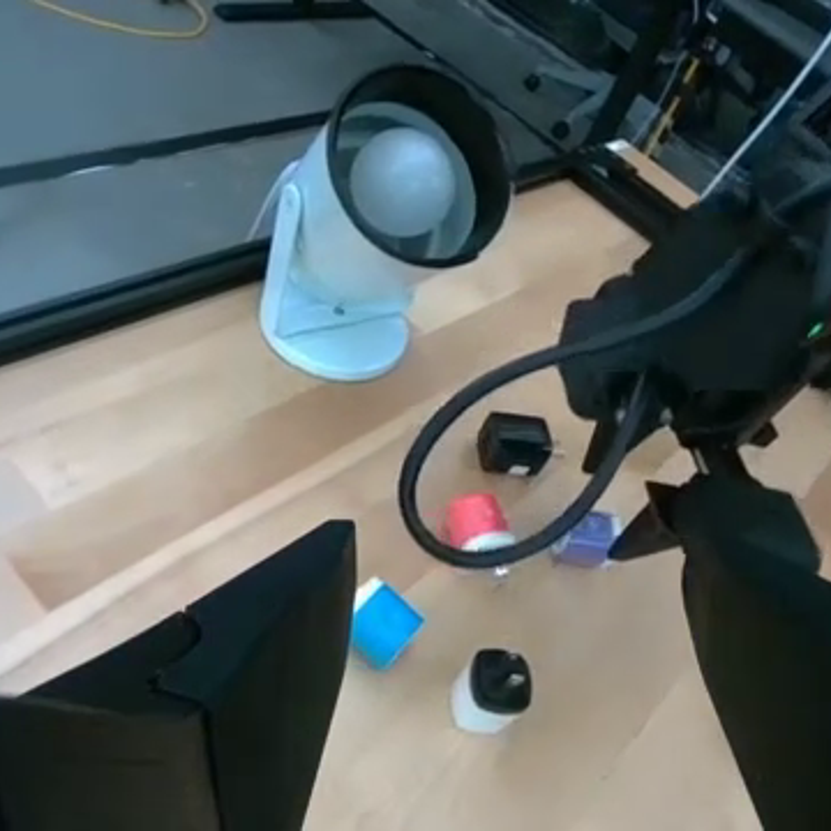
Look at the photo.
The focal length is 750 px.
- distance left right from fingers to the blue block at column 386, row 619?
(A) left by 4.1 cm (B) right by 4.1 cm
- A
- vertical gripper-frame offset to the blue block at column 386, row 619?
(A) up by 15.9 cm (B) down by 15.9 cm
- B
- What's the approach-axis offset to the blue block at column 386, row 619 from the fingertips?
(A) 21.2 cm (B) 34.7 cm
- A
